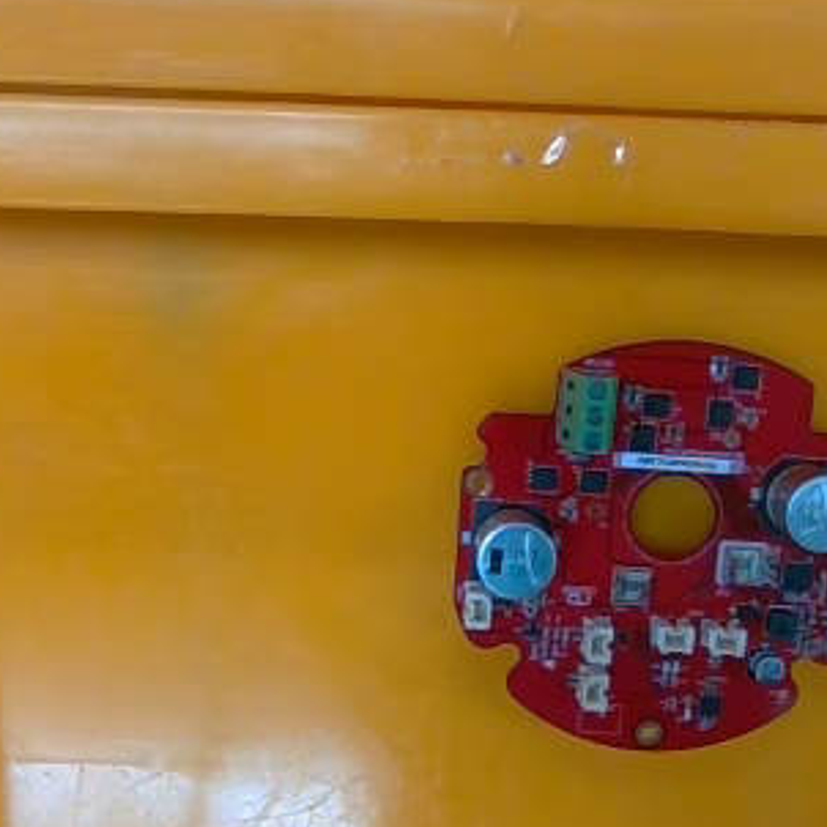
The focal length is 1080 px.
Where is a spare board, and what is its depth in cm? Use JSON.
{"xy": [666, 540], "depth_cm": 23.5}
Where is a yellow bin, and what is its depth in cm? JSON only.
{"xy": [488, 34], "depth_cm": 14.3}
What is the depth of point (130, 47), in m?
0.143
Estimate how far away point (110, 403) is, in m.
0.227
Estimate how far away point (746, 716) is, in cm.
24.2
